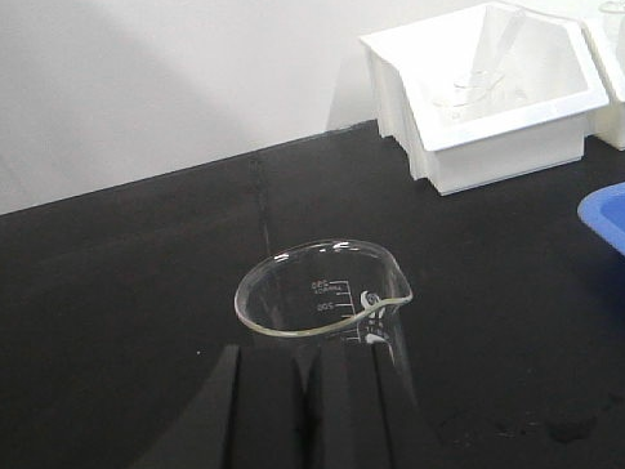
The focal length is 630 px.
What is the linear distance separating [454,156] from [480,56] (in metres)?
0.221

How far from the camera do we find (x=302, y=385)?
0.101m

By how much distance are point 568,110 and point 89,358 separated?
1.382 ft

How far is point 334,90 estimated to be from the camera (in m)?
0.784

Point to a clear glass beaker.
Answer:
(322, 302)

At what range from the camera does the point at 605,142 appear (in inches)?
23.06

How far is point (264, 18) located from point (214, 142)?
0.530 ft

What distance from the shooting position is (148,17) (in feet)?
2.370

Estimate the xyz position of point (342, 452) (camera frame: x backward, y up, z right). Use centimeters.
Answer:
(-8.3, -2.8, 0.4)

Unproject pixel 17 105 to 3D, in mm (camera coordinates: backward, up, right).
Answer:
(-746, 152, -346)

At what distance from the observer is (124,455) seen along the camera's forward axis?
0.369 m

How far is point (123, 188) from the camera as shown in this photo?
78.4 cm

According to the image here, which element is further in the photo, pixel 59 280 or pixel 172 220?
pixel 172 220

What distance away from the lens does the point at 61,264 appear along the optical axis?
2.054 ft

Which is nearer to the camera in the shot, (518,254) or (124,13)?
(518,254)

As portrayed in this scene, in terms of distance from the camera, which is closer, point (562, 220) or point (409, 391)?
point (409, 391)

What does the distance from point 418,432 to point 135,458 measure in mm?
318

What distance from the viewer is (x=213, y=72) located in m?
0.758
